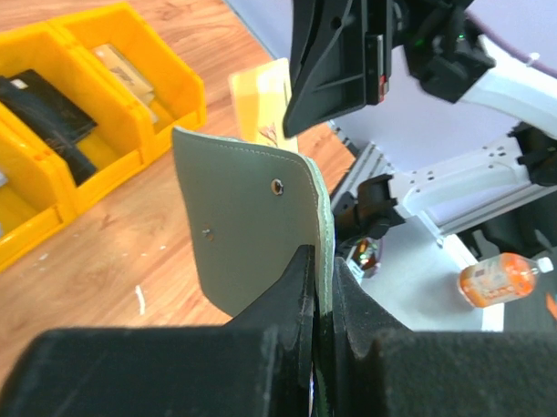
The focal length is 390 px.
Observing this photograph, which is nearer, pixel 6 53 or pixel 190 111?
pixel 6 53

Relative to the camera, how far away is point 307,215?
142 mm

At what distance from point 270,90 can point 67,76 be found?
33.4 cm

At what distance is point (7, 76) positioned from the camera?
471 millimetres

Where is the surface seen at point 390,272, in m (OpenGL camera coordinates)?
(0.226, -0.130, -0.773)

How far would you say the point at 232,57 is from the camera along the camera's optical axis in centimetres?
75.4

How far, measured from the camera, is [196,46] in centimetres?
70.8

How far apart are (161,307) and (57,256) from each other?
122mm

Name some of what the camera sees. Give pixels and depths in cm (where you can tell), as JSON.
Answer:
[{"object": "black wallet", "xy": [43, 111], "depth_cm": 46.3}, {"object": "tan note", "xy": [119, 65]}]

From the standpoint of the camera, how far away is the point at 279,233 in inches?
6.29

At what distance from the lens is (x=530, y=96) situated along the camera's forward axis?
0.39 m

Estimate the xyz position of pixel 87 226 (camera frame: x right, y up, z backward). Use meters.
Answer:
(-0.213, -0.020, -0.472)

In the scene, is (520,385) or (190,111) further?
(190,111)

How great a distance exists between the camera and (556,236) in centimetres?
211.8

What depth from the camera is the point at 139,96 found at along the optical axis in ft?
1.89

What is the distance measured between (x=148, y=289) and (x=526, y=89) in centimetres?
47.7

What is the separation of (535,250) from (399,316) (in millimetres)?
1822
